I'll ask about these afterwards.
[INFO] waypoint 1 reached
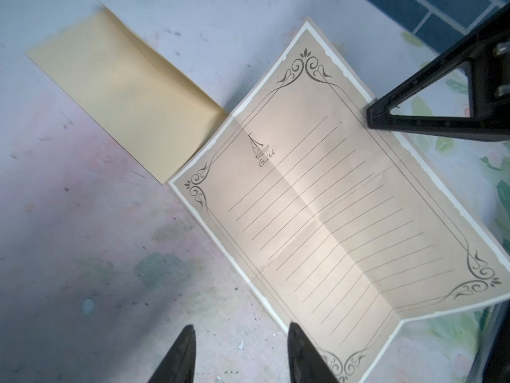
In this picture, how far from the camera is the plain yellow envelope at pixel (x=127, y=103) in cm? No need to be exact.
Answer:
24 centimetres.
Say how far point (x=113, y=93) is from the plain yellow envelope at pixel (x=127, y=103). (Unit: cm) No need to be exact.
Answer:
2 centimetres.
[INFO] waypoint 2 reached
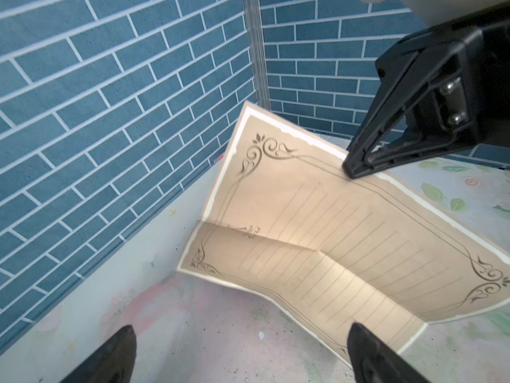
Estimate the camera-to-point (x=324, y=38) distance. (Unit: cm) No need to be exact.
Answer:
61 centimetres.
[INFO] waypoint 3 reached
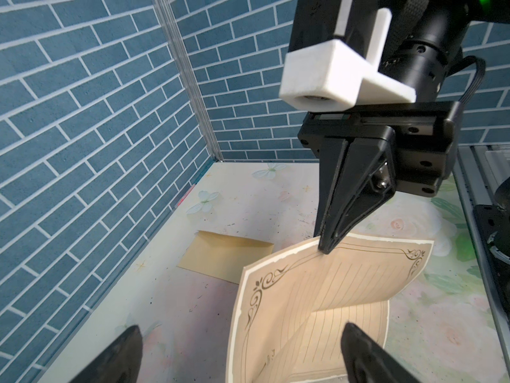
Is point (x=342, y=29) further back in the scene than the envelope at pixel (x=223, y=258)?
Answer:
No.
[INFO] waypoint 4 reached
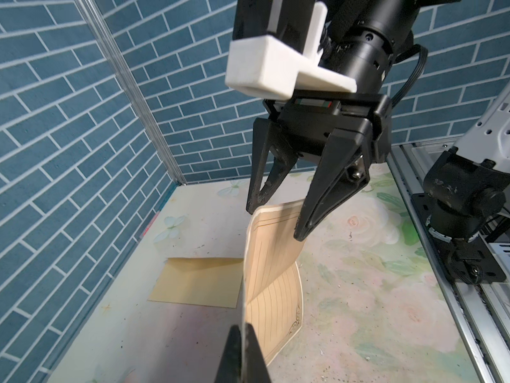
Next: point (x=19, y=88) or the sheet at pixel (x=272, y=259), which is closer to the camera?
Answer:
The sheet at pixel (x=272, y=259).
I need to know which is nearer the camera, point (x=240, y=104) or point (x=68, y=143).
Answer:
Point (x=68, y=143).
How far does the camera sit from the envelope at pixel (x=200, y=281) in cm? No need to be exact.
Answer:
47 centimetres.
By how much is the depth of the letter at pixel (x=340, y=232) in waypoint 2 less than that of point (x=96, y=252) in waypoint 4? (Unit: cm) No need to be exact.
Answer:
34 centimetres.
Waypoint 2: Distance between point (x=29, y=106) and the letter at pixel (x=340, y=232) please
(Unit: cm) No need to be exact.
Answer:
52 centimetres.
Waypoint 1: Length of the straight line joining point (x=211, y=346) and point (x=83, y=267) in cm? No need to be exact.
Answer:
13 centimetres.
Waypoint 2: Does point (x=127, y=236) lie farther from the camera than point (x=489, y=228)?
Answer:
Yes.
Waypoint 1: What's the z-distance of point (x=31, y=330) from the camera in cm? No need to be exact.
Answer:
16 centimetres.
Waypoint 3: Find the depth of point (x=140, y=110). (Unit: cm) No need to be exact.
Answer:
59 centimetres.
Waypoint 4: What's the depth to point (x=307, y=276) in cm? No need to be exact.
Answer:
43 centimetres.
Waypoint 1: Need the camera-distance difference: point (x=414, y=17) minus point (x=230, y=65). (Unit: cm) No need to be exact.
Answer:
13 centimetres.
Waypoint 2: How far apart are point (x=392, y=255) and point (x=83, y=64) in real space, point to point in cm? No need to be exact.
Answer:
56 centimetres.
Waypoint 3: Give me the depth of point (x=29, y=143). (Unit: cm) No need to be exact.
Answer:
39 centimetres.
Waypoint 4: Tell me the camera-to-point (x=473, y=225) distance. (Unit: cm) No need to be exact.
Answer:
38 centimetres.
